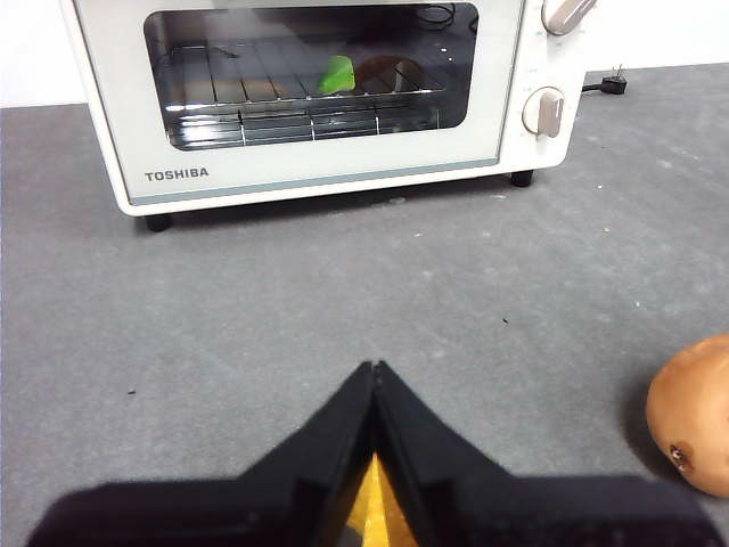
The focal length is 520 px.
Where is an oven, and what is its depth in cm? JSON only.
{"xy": [108, 125], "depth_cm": 33.4}
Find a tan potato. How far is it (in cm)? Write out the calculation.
Position in the image: (697, 413)
Endpoints: (687, 347), (687, 482)
Size in the image = 482 - 347 = 135 px
Physical size ~ 6.0 cm
Depth = focal length * physical size / size in the image = 520 * 6.0 / 135 = 23.1 cm
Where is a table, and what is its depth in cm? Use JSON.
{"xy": [285, 308], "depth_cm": 33.3}
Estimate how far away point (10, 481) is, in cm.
23.2
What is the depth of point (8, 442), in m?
0.248
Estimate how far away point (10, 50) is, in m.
0.613
